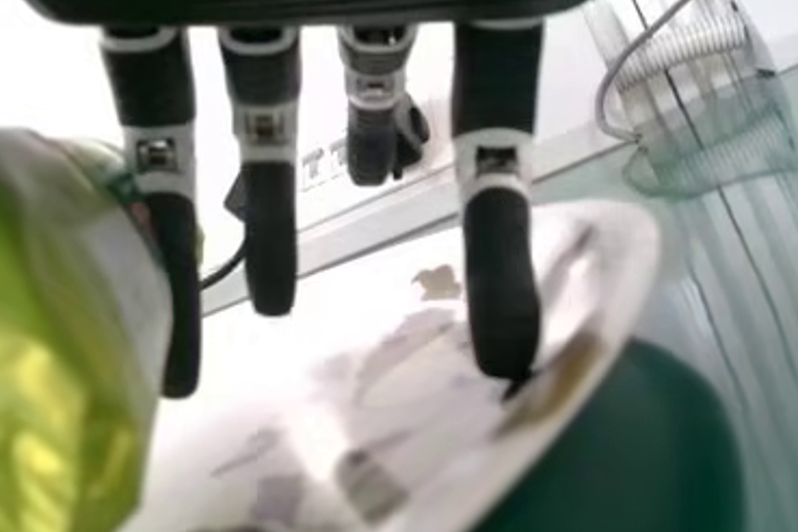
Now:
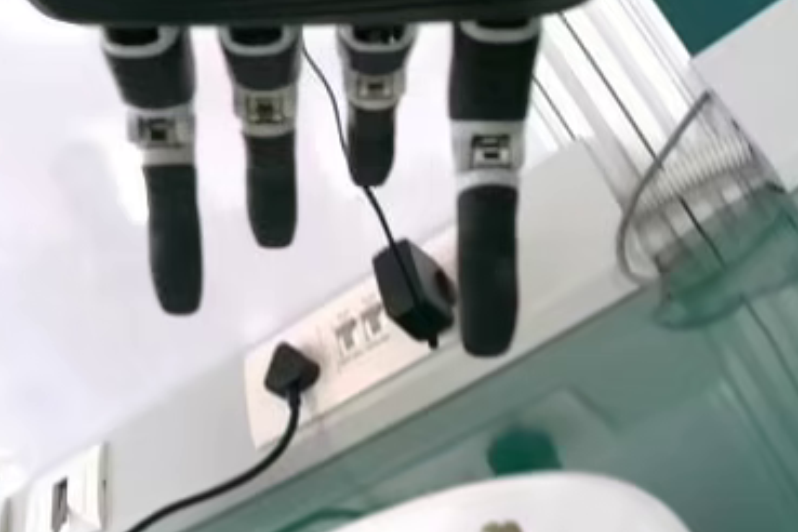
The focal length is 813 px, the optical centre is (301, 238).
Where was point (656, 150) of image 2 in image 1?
[649, 20]
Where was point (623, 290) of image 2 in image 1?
[598, 147]
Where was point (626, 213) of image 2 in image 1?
[610, 72]
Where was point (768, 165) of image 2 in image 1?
[763, 48]
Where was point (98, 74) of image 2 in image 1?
out of view
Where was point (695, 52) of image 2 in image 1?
out of view
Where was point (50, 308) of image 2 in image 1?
[19, 121]
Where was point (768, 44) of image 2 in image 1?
out of view
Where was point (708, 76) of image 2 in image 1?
out of view
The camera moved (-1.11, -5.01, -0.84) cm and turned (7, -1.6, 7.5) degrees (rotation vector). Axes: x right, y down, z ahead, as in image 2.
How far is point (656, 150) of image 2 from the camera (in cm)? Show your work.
Match in image 1: (649, 20)
Lens distortion: too large to triangulate
Depth ≈ 52.3 cm
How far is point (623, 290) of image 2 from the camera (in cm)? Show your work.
Match in image 1: (598, 147)
Lens distortion: too large to triangulate
Depth ≈ 45.3 cm
